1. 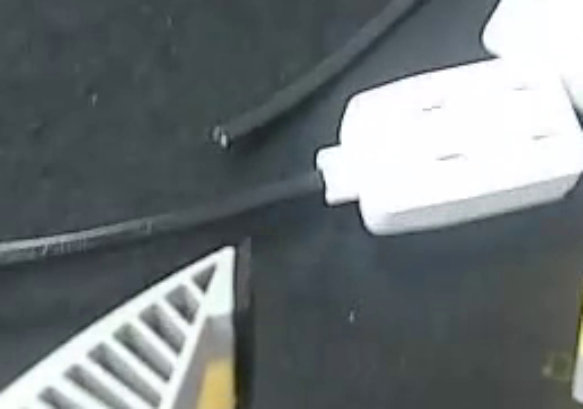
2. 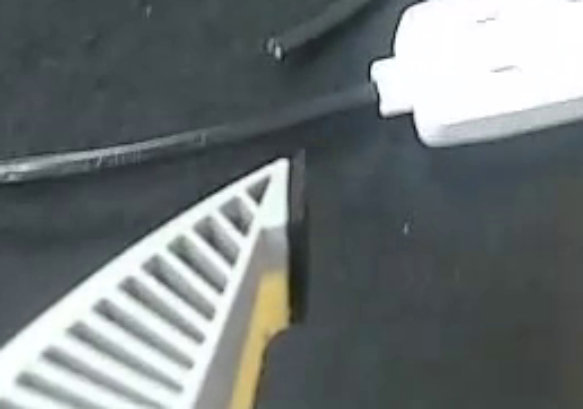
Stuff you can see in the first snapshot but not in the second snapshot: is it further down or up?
up
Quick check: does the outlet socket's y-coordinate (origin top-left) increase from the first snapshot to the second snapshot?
no
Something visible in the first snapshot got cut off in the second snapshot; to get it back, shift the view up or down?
up
